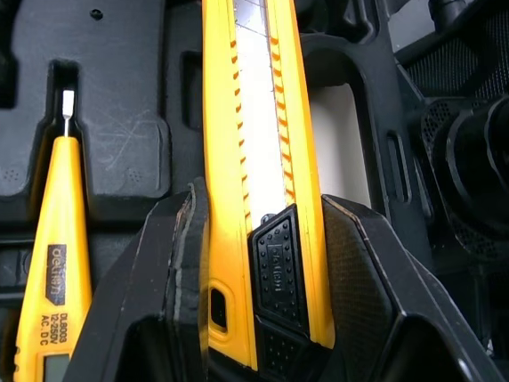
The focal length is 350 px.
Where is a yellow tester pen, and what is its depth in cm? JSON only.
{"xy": [58, 288], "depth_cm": 8.4}
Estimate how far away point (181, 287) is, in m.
0.061
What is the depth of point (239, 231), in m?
0.092
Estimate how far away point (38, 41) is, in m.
0.101
